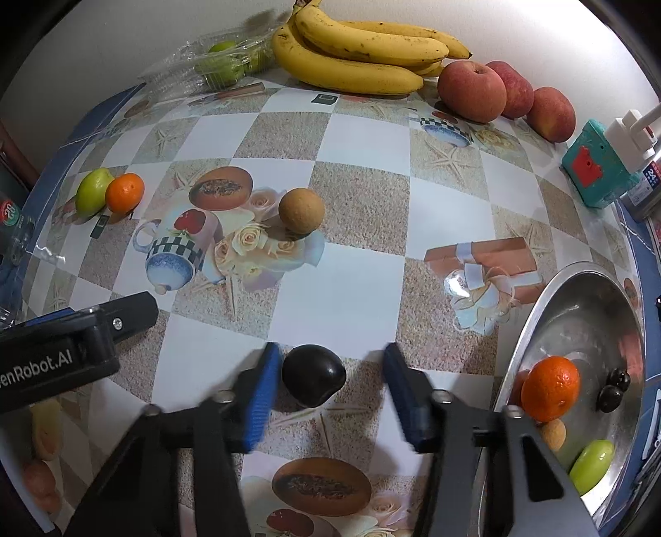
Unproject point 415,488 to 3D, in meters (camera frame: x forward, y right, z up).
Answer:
(0.101, 0.048, -0.114)

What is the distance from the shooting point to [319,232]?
148 millimetres

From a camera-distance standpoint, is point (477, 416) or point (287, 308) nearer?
point (477, 416)

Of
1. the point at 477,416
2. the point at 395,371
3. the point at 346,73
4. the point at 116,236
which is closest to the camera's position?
the point at 477,416

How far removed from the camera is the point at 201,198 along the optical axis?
16.0 centimetres

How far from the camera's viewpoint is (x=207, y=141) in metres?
0.18

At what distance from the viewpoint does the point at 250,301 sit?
136 mm

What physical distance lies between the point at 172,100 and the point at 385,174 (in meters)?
0.30

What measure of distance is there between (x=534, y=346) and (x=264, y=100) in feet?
1.00

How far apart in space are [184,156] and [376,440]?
253 mm

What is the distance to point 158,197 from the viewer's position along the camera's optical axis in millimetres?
163

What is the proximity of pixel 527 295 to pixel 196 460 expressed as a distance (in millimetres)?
194

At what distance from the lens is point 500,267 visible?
0.457ft

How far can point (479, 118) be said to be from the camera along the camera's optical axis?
0.18 m

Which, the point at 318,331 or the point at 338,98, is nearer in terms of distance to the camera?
the point at 318,331

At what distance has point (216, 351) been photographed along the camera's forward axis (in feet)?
0.42

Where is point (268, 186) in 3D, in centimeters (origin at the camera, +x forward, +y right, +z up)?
(16.0, -4.1, 6.6)
